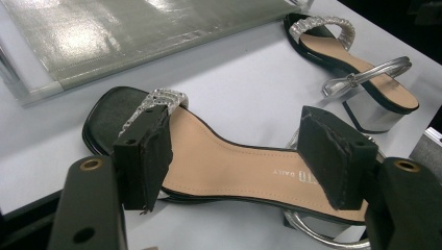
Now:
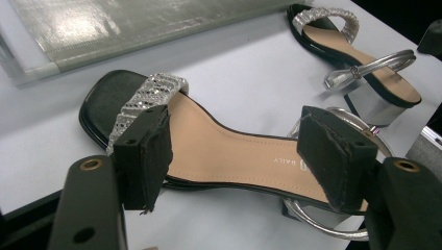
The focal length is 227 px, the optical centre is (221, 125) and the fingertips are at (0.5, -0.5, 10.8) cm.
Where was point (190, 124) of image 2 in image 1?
[190, 138]
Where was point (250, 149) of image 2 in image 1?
[249, 163]
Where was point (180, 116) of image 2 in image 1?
[181, 129]
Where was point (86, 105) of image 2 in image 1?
[88, 123]
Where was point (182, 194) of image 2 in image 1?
[183, 208]
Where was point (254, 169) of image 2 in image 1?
[254, 183]
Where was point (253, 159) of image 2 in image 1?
[253, 173]
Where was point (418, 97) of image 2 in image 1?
[416, 103]
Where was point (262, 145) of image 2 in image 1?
[261, 157]
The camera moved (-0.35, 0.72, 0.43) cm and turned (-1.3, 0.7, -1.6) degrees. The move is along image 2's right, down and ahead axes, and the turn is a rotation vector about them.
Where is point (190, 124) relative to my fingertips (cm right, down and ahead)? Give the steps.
Same point in image 1: (190, 138)
Lens distortion: small
Without the rotation = (190, 138) rotated by (1.3, -0.7, 1.6) degrees = (187, 132)
Parallax in y = 132 - 124 = 8 px, too small to triangulate
Estimated depth ≈ 19.6 cm
Right of the camera = (x - centre x) · depth / focal length = (190 - 221) · 19.6 / 227 = -2.7 cm
Down from the camera = (y - centre y) · depth / focal length = (124 - 125) · 19.6 / 227 = -0.1 cm
Offset = (right, down, depth) - fingertips = (-2.7, -0.1, 19.6) - (0.5, -0.5, 10.8) = (-3.2, 0.4, 8.8) cm
Is that point where the fingertips would close? no
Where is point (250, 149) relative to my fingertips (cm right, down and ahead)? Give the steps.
Same point in image 1: (249, 163)
Lens distortion: small
Without the rotation = (249, 163) rotated by (1.3, -0.7, 1.6) degrees = (245, 158)
Parallax in y = 158 - 149 = 9 px, too small to triangulate
Estimated depth ≈ 18.4 cm
Right of the camera = (x - centre x) · depth / focal length = (250 - 221) · 18.4 / 227 = 2.4 cm
Down from the camera = (y - centre y) · depth / focal length = (149 - 125) · 18.4 / 227 = 1.9 cm
Offset = (right, down, depth) - fingertips = (2.4, 1.9, 18.4) - (0.5, -0.5, 10.8) = (1.9, 2.4, 7.6) cm
Is that point where the fingertips would close? no
